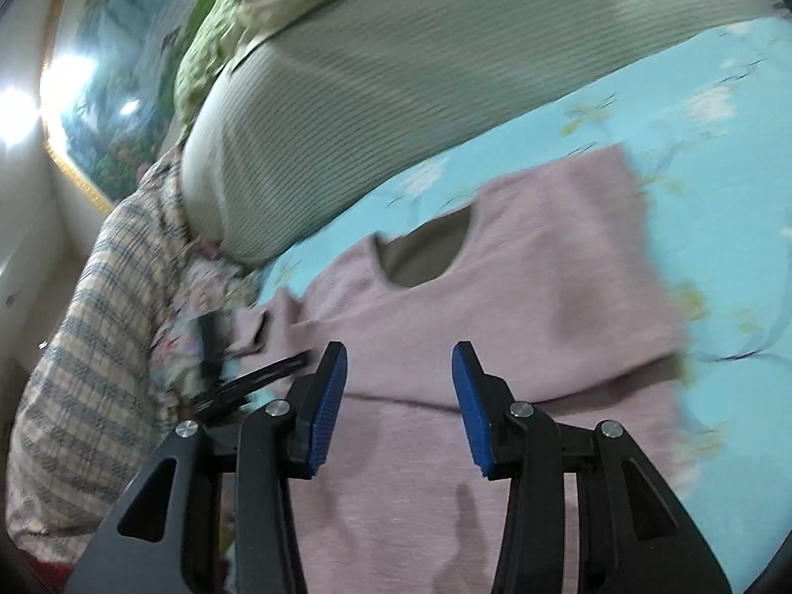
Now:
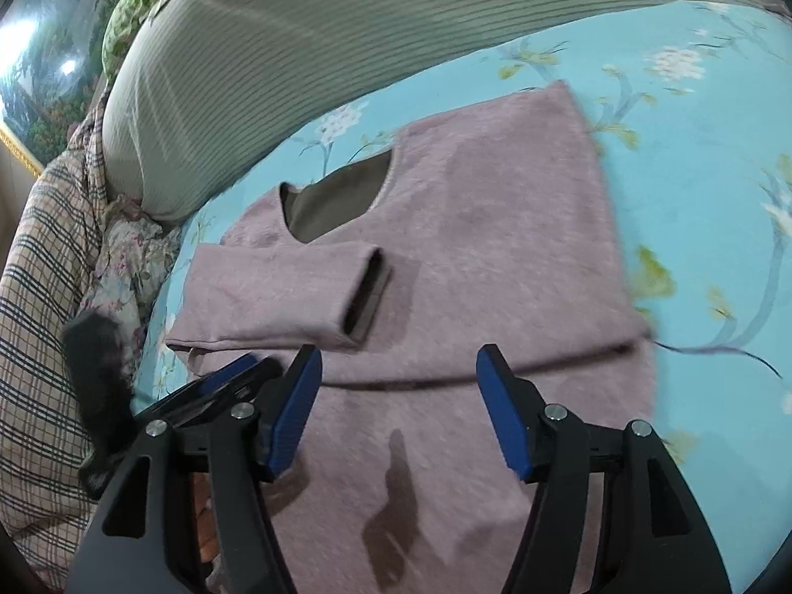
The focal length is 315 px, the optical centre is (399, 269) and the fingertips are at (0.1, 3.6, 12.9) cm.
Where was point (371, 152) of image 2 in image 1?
[457, 205]
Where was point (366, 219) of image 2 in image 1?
[458, 267]
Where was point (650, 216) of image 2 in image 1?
[690, 254]
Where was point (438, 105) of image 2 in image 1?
[512, 161]
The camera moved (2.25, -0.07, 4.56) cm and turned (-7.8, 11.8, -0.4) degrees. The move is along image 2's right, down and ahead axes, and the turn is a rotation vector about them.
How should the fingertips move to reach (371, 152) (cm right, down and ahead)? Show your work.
Same point in image 1: (457, 205)
Lens distortion: too large to triangulate
Depth by eye ≈ 31.5 cm
Right of the camera ≈ -2.9 cm
Down from the camera ≈ -12.3 cm
From the fingertips = (right, down, depth) - fingertips = (-2.9, -12.3, 31.5) - (0.1, 3.6, 12.9) = (-3.0, -15.9, 18.6) cm
Between the fingers? no
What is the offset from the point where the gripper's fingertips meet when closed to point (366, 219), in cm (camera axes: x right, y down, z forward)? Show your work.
Same point in image 1: (458, 267)
Lens distortion: small
Corrected for the turn = (458, 267) rotated by (7.8, -11.8, 0.4) degrees = (393, 224)
Disparity in x = 393 - 366 = 27 px
Pixels from centre = 393 - 399 = -6 px
Depth = (focal length * move right - pixels from centre * move ahead) / disparity = (315 * 2.25 - (-6) * 4.56) / 27 = (708.75 - (-27.36)) / 27 = 736.11 / 27 = 27.3 cm
Right of the camera = (x - centre x) * depth / focal length = (366 - 399) * 27.3 / 315 = -2.9 cm
Down from the camera = (y - centre y) * depth / focal length = (219 - 269) * 27.3 / 315 = -4.3 cm
From the fingertips = (right, down, depth) - fingertips = (-2.9, -4.3, 27.3) - (0.1, 3.6, 12.9) = (-3.0, -7.9, 14.4) cm
Between the fingers? no
